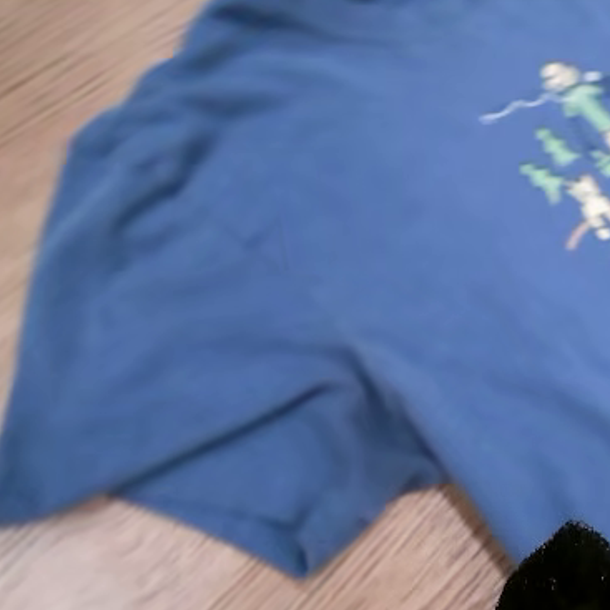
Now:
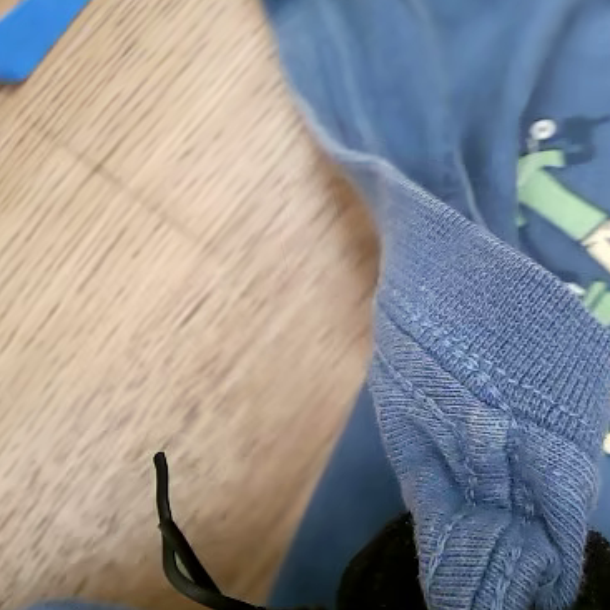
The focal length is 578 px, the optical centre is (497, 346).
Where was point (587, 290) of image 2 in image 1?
[602, 157]
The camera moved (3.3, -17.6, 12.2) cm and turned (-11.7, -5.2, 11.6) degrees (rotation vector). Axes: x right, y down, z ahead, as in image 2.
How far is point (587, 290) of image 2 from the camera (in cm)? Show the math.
Match in image 1: (602, 157)
Lens distortion: small
Corrected for the turn = (602, 157) rotated by (11.7, 5.2, -11.6) degrees = (612, -16)
Parallax in y = -16 - 290 = -306 px
Pixels from centre = -16 - 346 = -362 px
Depth = (focal length · move down - pixels from centre · move ahead) / parallax = (578 · (-17.6) - (-362) · 12.2) / (-306) = (-10172.8 - (-4416.4)) / (-306) = -5756.4 / (-306) = 18.8 cm
